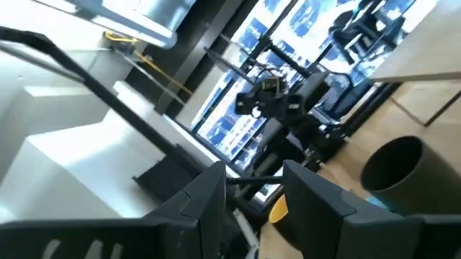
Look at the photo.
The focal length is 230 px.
1. What lateral offset separates the black cup located at (408, 177) from the gripper's fingertips?
Close to 14.7cm to the right.
2. How far does the TCP still need to travel forward to reach the level of the black cup located at (408, 177)?
8.7cm more.
3. In the gripper's frame of reference, is the black cup located at (408, 177) up or down from the jaws' axis, and how much?
5.9cm down in the wrist view.
